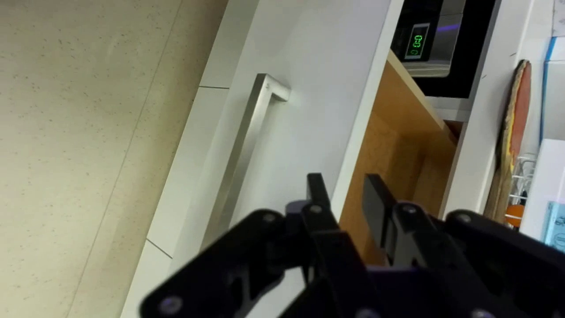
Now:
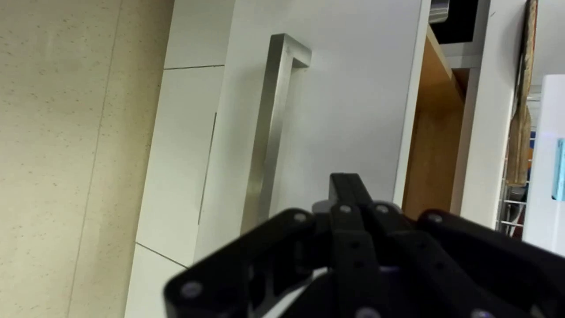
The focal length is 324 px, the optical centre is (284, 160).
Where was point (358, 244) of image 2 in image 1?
on the gripper
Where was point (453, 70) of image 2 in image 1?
[447, 122]
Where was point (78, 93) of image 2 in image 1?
[122, 97]
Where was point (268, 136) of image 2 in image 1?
[240, 153]
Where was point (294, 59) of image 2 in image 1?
[272, 94]
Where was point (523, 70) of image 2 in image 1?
[503, 130]
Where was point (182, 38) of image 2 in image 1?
[219, 61]
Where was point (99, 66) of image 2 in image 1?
[144, 76]
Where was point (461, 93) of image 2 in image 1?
[455, 144]
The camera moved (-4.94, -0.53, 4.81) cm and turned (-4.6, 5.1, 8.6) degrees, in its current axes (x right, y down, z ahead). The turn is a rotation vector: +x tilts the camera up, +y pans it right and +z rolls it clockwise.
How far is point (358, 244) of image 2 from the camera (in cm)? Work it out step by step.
Match in image 1: it moves with the camera, so can't triangulate
Estimated depth ≈ 9.8 cm
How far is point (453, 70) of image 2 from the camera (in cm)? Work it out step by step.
Match in image 1: (447, 122)
Lens distortion: small
Without the rotation = (447, 122) rotated by (4.6, -5.1, -8.6) degrees = (405, 76)
Disparity in x = 405 − 453 = -48 px
Pixels from centre = 405 − 284 = 121 px
Depth = (focal length × move right − pixels from centre × move ahead) ÷ disparity = (324 × (-4.94) − 121 × 4.81) ÷ (-48) = (-1600.56 − 582.01) ÷ (-48) = -2182.57 ÷ (-48) = 45.5 cm
